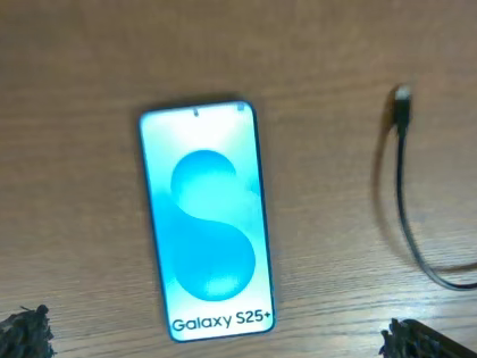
### How wide does the phone measure? Measure in m.
0.074 meters

### How long is the phone, as best you can tell? Measure in m.
0.157 meters

### Range to the phone? Measure in m.
0.239 meters

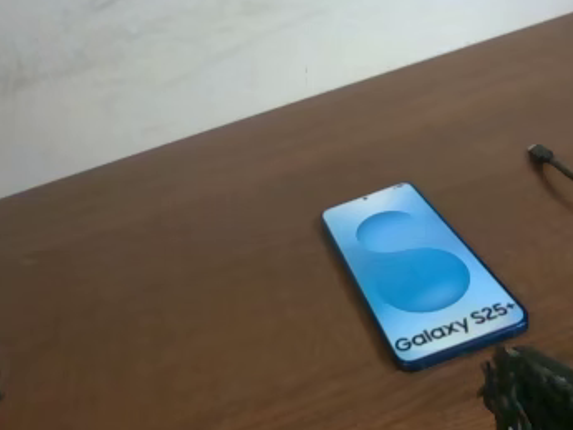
### Range to the phone? Measure in m.
0.305 meters

